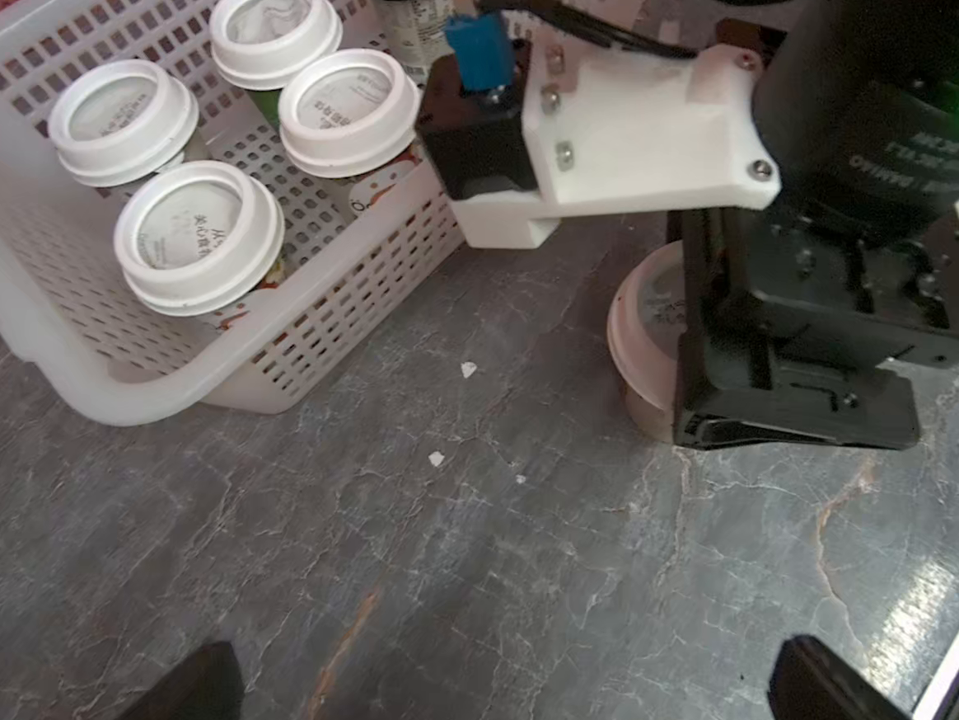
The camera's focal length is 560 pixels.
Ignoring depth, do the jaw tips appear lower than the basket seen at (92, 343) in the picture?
Yes
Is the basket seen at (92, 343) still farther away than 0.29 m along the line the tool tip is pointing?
No
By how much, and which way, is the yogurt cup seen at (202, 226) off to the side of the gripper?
Left: 0.144 m
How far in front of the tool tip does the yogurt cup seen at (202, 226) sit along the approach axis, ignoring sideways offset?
0.197 m
